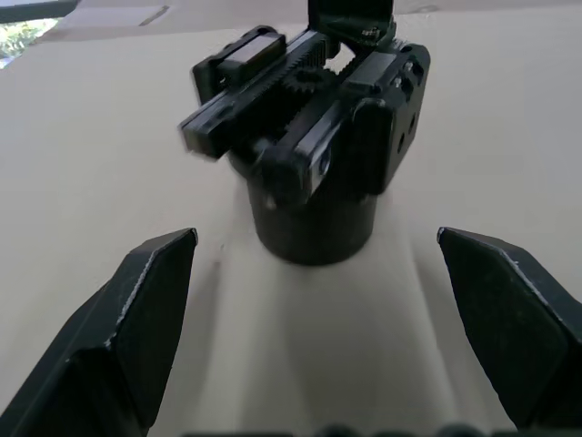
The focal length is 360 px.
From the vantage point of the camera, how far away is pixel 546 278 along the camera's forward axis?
6.7cm

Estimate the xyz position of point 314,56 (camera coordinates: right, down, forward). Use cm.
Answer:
(0.7, -5.2, 11.5)

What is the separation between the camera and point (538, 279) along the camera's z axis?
6.7 centimetres

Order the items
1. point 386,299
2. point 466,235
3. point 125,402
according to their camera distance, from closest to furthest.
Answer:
1. point 125,402
2. point 466,235
3. point 386,299

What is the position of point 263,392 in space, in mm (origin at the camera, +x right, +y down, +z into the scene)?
(-8, 50, 103)

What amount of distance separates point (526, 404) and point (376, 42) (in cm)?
10.3

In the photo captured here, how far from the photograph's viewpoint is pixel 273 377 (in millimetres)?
106

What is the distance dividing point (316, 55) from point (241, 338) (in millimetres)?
95

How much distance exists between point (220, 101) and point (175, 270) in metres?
0.044

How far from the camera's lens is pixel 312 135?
7.8 centimetres

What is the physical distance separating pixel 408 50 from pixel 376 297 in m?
0.077

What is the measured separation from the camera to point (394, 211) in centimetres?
14.7

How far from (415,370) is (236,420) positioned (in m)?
0.052

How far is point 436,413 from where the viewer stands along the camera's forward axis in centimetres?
9.5

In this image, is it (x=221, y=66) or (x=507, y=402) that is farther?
(x=221, y=66)

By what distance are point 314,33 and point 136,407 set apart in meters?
0.119

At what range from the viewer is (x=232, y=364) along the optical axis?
10.9 centimetres

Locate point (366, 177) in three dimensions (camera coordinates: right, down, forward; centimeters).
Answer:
(2.0, -1.1, 9.6)

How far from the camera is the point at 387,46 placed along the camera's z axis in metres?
0.108

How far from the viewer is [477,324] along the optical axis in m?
0.082

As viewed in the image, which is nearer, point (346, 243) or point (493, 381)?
point (493, 381)

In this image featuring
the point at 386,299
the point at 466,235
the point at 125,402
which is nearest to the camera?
the point at 125,402

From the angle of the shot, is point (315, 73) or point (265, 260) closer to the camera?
point (315, 73)
